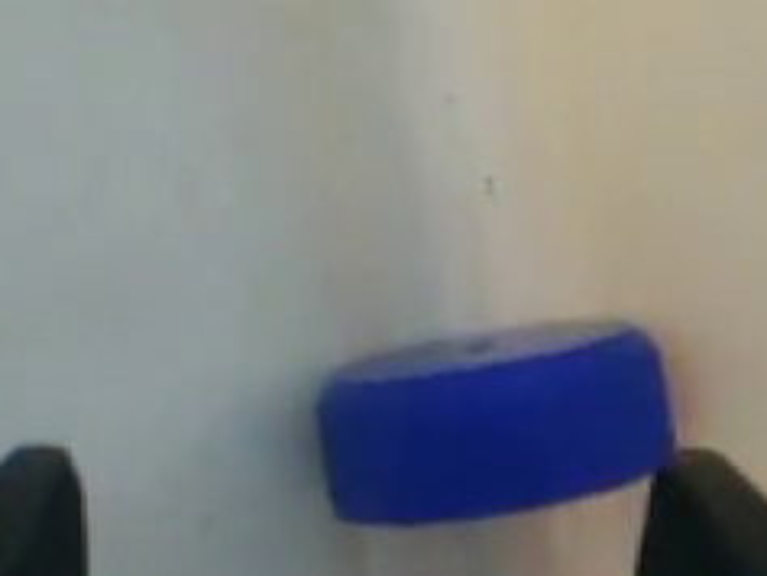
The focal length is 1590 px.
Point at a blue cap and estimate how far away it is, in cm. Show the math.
Location: (535, 415)
Edges: (325, 452), (667, 395)
Size in pixels = √((667 - 325)² + (452 - 395)²) = 347 px
Physical size ≈ 3.3 cm
Distance = focal length × physical size / size in pixels = 1590 × 3.3 / 347 = 15.1 cm
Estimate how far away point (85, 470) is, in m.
0.15
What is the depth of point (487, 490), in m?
0.14
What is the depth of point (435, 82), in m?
0.17
